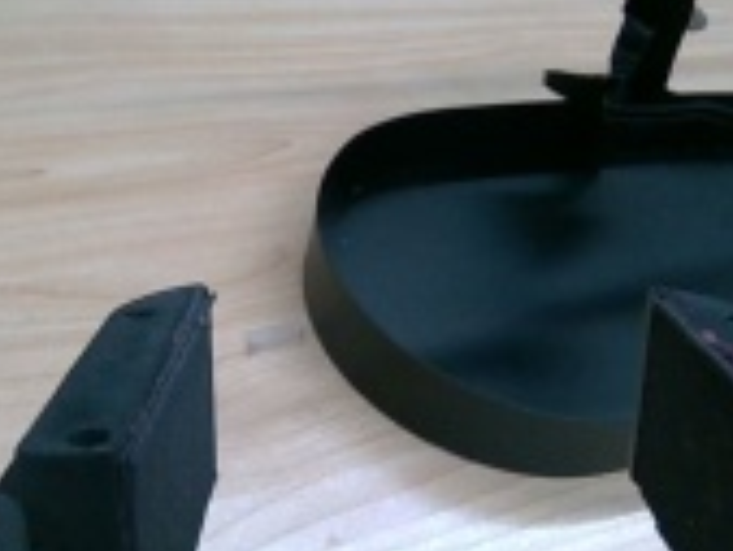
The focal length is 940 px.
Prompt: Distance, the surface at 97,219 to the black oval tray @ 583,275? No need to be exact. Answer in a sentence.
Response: The surface at 97,219 and the black oval tray @ 583,275 are 18 cm apart.

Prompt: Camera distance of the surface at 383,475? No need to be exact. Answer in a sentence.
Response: The estimated depth of the surface at 383,475 from the camera is 28 cm.

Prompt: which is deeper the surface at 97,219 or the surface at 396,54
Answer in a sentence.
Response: Of the pair the surface at 97,219 and the surface at 396,54, the one farther out is the surface at 396,54.

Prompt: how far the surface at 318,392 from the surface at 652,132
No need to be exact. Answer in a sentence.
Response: From the surface at 318,392 to the surface at 652,132 it is 22 cm.

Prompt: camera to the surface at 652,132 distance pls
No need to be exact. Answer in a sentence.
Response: The surface at 652,132 sits 42 cm from the camera.

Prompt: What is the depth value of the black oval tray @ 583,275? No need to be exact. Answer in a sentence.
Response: In this image, the depth of the black oval tray @ 583,275 is roughly 36 cm.

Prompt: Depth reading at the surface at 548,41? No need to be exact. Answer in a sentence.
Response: The surface at 548,41 is at a depth of 50 cm.

